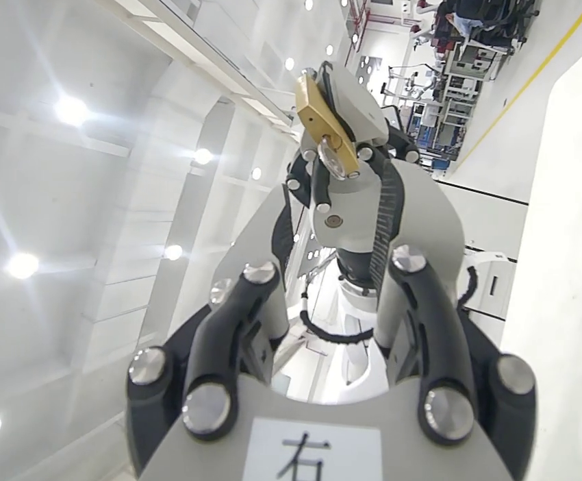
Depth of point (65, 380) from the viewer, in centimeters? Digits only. 425.8
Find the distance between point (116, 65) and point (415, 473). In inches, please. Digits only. 173.7
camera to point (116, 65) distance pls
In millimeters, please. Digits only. 3442
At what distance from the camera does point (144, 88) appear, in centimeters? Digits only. 383.9
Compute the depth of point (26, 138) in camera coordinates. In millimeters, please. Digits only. 2926
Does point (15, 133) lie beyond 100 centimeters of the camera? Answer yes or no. yes
